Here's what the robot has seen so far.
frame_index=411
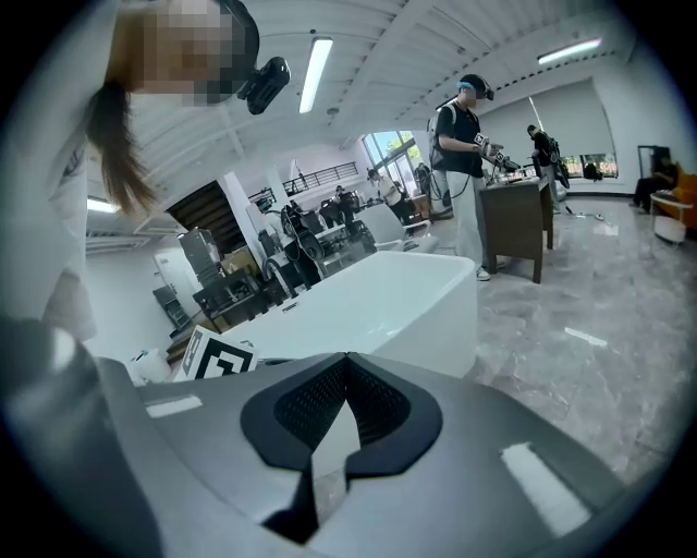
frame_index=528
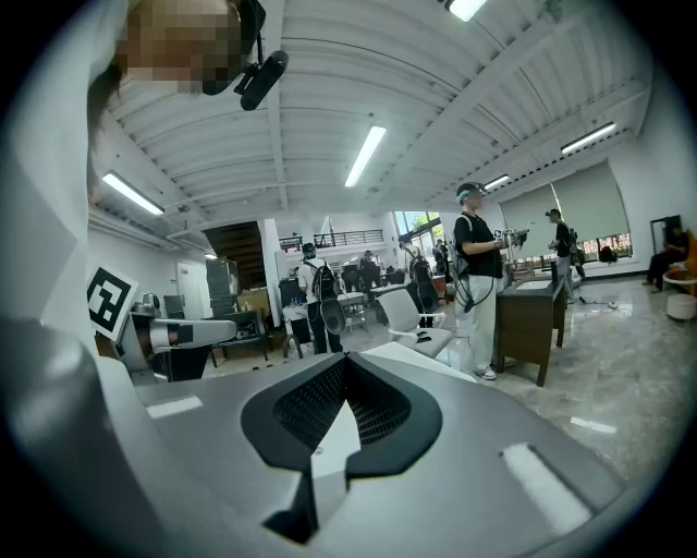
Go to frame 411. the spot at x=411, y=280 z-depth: 2.9 ft.
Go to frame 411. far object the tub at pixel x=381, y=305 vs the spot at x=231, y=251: The spot at x=231, y=251.
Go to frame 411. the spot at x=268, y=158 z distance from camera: 8.1 ft.
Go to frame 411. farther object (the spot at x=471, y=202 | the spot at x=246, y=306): The spot at x=246, y=306.
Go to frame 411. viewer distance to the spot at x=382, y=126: 10.1 ft.
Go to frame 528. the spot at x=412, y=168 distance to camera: 8.4 ft.
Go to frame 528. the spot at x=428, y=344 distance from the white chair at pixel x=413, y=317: 1.3 ft.
